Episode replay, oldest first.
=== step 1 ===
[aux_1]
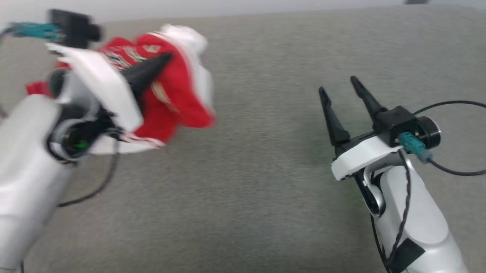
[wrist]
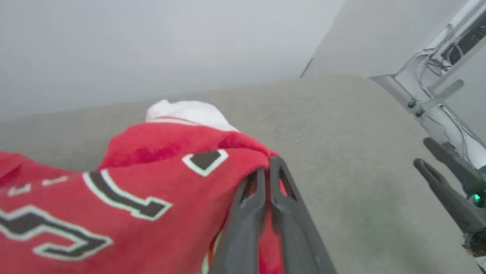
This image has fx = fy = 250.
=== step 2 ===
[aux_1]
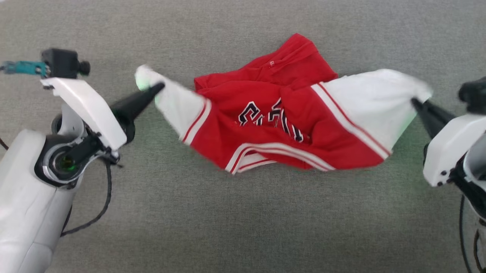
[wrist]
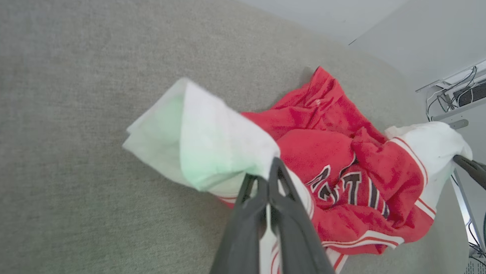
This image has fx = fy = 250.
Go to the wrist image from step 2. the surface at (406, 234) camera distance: 26 cm
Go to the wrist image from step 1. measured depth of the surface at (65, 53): 38 cm
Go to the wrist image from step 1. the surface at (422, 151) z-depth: 48 cm
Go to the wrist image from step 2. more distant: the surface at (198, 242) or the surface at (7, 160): the surface at (198, 242)
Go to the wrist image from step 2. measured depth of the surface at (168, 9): 25 cm
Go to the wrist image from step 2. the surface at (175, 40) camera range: 24 cm
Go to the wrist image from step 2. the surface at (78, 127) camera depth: 18 cm
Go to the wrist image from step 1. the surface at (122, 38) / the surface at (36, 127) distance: 18 cm
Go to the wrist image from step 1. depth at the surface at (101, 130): 31 cm
